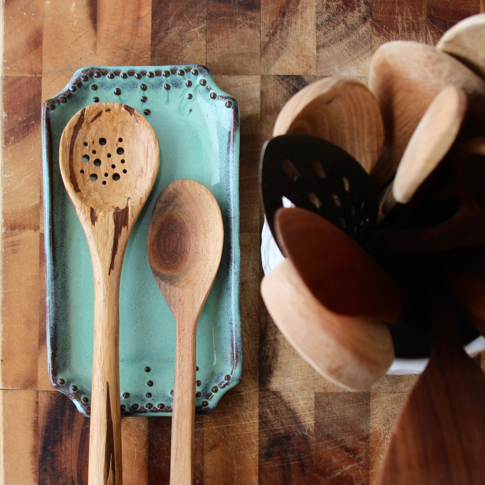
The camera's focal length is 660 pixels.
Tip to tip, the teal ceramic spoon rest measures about 228 mm.
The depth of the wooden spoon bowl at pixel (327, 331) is 294 mm.
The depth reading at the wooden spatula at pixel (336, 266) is 291 mm.
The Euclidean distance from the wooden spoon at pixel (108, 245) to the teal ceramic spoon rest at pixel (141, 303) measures 46 mm.
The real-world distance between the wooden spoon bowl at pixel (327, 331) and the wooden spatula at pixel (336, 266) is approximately 29 mm.
